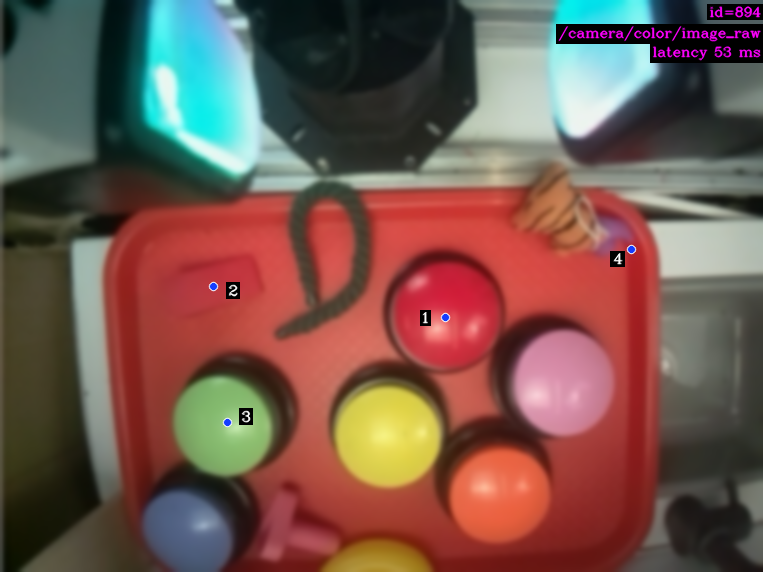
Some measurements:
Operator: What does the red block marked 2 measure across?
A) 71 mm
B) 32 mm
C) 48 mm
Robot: B)
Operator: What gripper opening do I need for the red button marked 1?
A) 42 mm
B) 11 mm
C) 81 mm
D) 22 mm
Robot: C)
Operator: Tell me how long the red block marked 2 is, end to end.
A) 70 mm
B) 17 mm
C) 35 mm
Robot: A)
